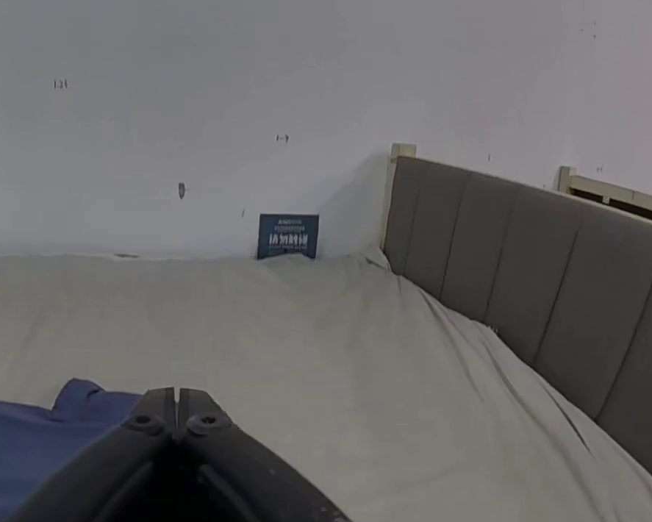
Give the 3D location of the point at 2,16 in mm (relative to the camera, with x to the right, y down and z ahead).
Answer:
(-805, -649, 721)

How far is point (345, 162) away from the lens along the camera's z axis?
1.204 metres

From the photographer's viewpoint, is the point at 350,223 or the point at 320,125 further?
the point at 350,223

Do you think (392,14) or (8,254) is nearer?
(8,254)

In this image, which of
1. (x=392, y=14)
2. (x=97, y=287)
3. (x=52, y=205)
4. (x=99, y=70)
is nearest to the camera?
(x=97, y=287)

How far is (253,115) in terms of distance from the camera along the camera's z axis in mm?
1066

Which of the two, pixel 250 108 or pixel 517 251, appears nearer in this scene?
pixel 517 251

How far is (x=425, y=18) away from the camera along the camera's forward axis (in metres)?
1.155

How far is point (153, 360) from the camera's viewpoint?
58.4cm

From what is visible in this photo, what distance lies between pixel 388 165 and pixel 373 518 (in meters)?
0.973

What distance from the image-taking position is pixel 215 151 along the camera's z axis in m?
1.061

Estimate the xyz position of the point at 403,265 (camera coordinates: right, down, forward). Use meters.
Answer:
(0.201, 0.014, 1.090)

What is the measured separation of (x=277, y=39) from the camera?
1.022 metres

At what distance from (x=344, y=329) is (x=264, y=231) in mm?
500

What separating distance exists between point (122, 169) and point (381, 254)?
0.748 meters

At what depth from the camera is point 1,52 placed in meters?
0.755

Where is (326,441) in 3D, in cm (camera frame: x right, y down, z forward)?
(1.1, 22.2, 49.7)

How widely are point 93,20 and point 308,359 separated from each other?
0.962m

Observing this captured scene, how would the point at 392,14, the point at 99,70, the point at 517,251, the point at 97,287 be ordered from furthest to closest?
1. the point at 392,14
2. the point at 99,70
3. the point at 97,287
4. the point at 517,251

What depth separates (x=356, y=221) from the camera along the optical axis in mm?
1276

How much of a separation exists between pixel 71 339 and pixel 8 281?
1.038ft

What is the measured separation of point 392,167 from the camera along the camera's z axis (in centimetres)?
117.4

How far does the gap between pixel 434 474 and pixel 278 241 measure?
851 millimetres
